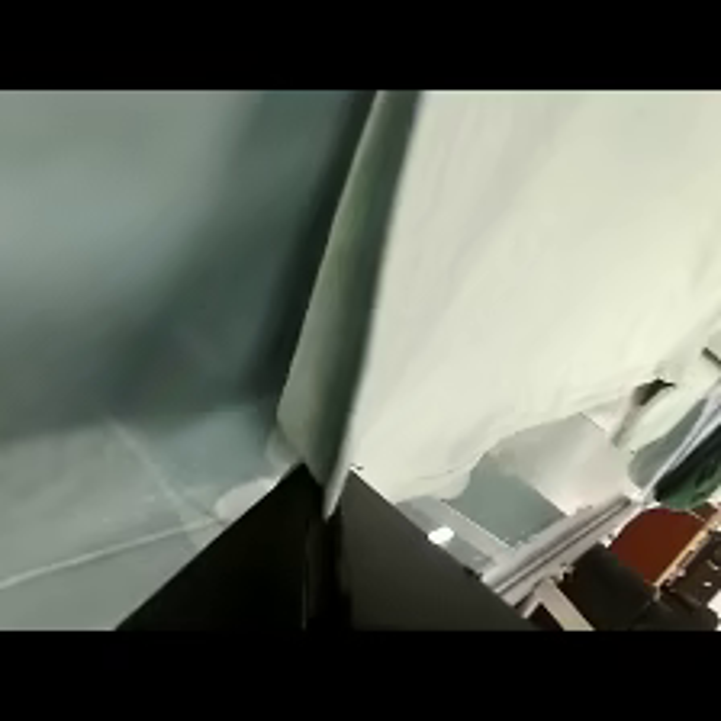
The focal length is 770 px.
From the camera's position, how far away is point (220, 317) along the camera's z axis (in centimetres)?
14.7

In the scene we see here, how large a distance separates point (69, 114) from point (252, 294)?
0.055 meters

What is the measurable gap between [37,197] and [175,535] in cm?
10.1

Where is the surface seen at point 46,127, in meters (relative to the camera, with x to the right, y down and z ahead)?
(-0.038, -0.032, 0.101)

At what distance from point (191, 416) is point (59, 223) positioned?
0.195 ft

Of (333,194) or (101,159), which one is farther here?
(333,194)

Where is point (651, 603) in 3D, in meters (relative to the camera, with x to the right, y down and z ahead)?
(0.275, 0.201, 0.672)

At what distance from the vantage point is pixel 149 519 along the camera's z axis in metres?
0.173

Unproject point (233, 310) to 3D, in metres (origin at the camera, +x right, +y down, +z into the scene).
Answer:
(-0.020, -0.012, 0.149)

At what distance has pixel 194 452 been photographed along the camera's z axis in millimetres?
169

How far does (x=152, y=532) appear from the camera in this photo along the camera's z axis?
0.177 meters

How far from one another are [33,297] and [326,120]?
58 millimetres

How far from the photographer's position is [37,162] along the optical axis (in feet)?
0.337

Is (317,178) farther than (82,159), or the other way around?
(317,178)

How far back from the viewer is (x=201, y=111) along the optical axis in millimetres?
115

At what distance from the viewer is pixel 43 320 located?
11.8cm

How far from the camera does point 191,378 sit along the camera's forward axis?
0.500 ft

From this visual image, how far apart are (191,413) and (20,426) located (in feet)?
0.126

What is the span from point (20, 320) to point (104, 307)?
14mm

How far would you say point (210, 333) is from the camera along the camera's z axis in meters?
0.148

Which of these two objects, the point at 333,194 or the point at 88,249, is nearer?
the point at 88,249
